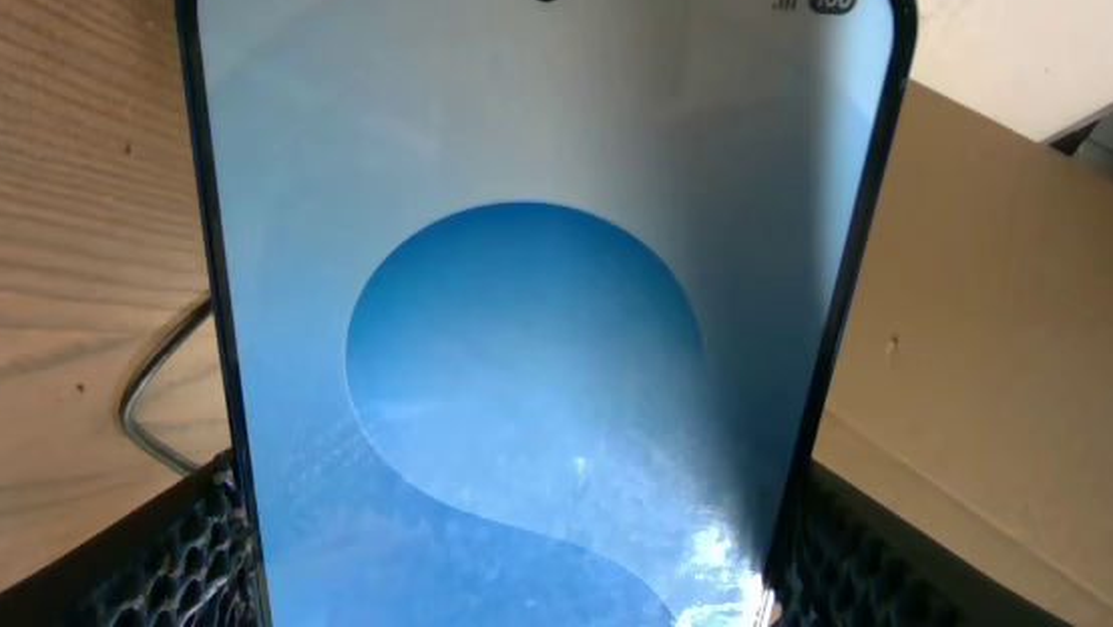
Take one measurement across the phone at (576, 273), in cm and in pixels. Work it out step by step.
Actual size ≈ 7.5 cm
Edge pixels: (212, 267), (855, 279)
Apparent size = √((855 − 212)² + (279 − 267)²) = 643 px
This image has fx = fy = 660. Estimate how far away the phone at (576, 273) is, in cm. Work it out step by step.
Depth = focal length × actual size ÷ apparent size = 660 × 7.5 ÷ 643 = 7.7 cm
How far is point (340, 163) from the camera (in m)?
0.072
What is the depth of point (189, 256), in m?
0.250
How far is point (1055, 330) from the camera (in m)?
0.749
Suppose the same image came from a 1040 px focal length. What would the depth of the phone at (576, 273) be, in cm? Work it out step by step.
Depth = focal length × actual size ÷ apparent size = 1040 × 7.5 ÷ 643 = 12.1 cm
